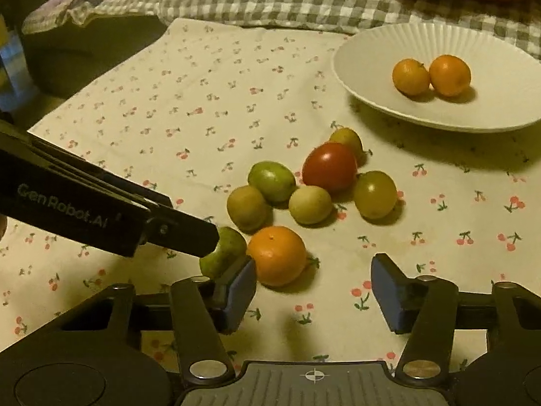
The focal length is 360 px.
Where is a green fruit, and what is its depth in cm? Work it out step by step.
Position in the image: (276, 182)
Endpoints: (255, 164), (290, 196)
Size in pixels = √((290 - 255)² + (196 - 164)²) = 47 px
Actual size ≈ 3.4 cm
Depth = focal length × actual size / size in pixels = 360 × 3.4 / 47 = 26.0 cm
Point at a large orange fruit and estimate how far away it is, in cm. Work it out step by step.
Position in the image: (279, 250)
Endpoints: (267, 227), (289, 283)
Size in pixels = √((289 - 267)² + (283 - 227)²) = 60 px
Actual size ≈ 3.4 cm
Depth = focal length × actual size / size in pixels = 360 × 3.4 / 60 = 20.4 cm
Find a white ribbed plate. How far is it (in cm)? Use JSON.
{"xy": [511, 94], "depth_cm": 30.9}
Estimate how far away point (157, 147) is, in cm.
32.0
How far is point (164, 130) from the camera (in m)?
0.339
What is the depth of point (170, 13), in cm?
57.7
